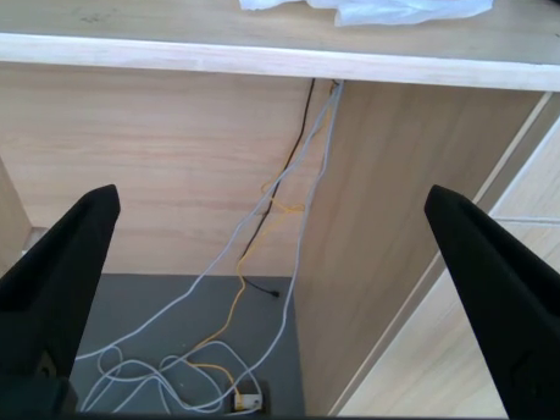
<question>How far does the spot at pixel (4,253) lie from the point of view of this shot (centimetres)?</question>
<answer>88.0 centimetres</answer>
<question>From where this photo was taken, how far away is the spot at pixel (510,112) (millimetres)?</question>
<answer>355 millimetres</answer>
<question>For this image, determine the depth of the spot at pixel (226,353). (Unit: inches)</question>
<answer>42.2 inches</answer>
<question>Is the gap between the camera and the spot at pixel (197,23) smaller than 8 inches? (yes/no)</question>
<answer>No</answer>
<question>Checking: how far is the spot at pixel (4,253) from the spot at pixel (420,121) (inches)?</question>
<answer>36.0 inches</answer>
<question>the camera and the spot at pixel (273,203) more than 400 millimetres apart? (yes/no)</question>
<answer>Yes</answer>
